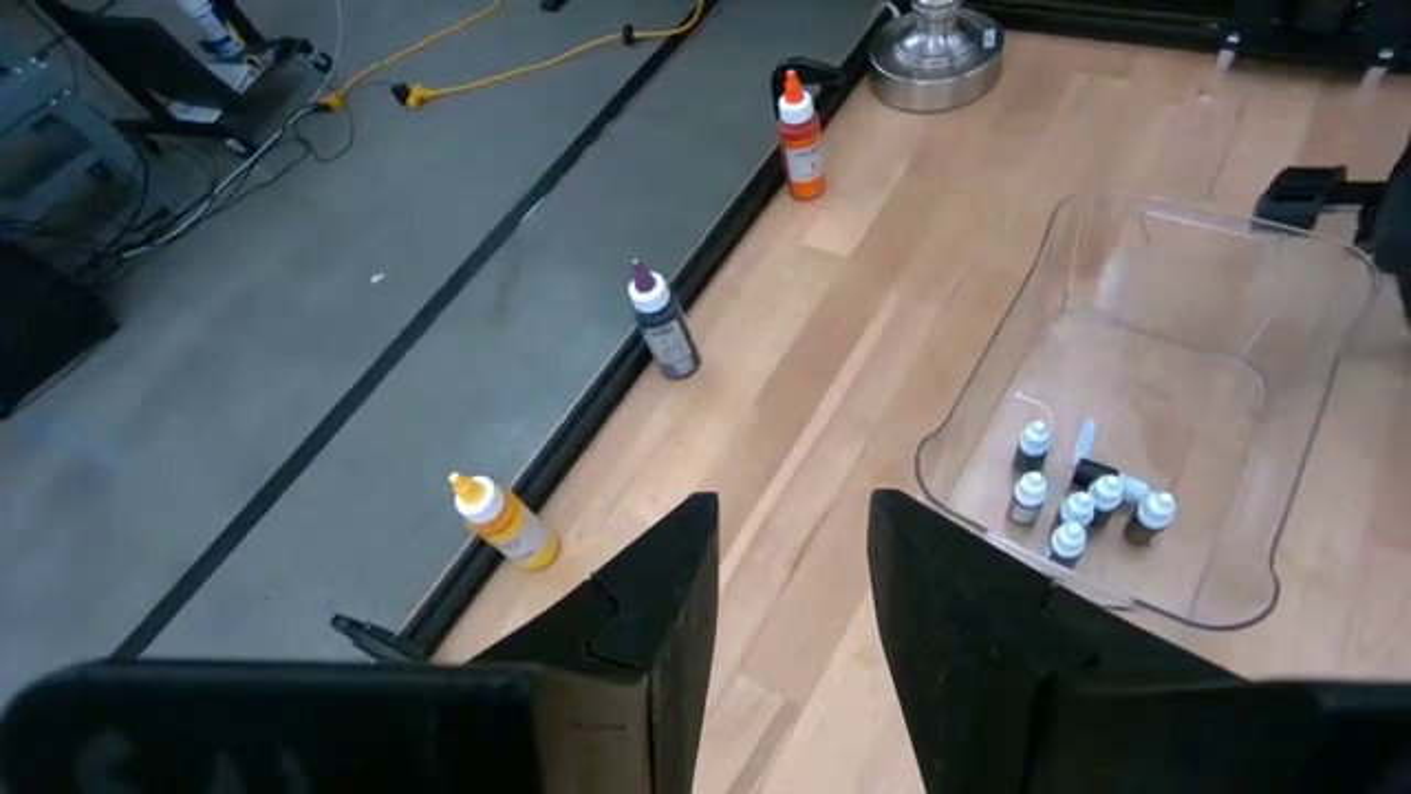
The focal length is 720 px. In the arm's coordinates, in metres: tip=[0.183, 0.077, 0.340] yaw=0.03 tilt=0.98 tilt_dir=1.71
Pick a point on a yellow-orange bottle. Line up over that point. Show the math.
Yellow-orange bottle: pixel (508, 526)
Spot straight below the gripper: below the picture
Offset right in the picture ≈ -0.194 m
Offset up in the picture ≈ 0.157 m
Picture right, in the arm's axes = (cos(yaw), sin(yaw)) = (cos(0.03), sin(0.03)) = (1.000, 0.030)
Picture up, in the arm's axes = (-sin(yaw), cos(yaw)) = (-0.030, 1.000)
Move = offset right · picture right + offset up · picture up = -0.194 · (1.000, 0.030) + 0.157 · (-0.030, 1.000) = (-0.199, 0.151) m
Target = tip + move = (0.183, 0.077) + (-0.199, 0.151) = (-0.016, 0.228) m
Distance to move = √((-0.199)² + 0.151²) = 0.250 m
Already lined up (within 0.02 m)? 0.250 ≥ 0.02, so no
